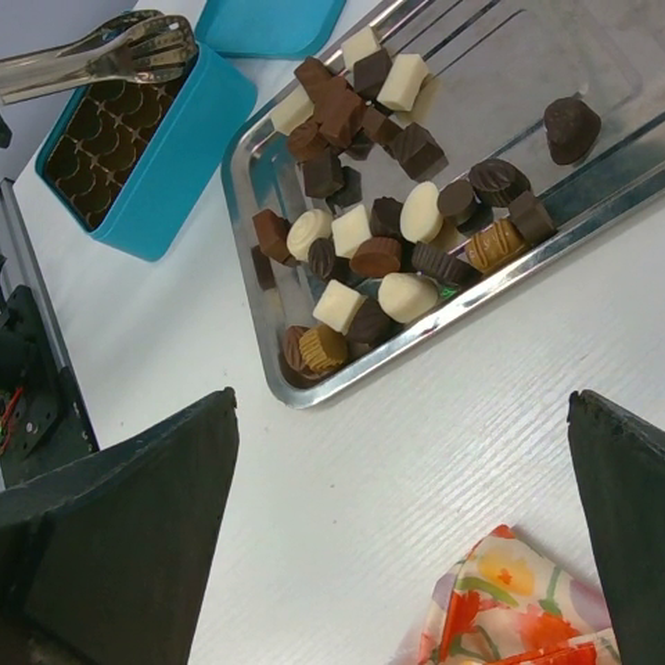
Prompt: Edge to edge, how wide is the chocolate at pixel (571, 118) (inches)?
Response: Probably around 1.2 inches.

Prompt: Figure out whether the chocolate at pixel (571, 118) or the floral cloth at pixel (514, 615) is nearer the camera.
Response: the floral cloth

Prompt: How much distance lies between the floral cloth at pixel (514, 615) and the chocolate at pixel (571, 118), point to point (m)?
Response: About 0.253 meters apart.

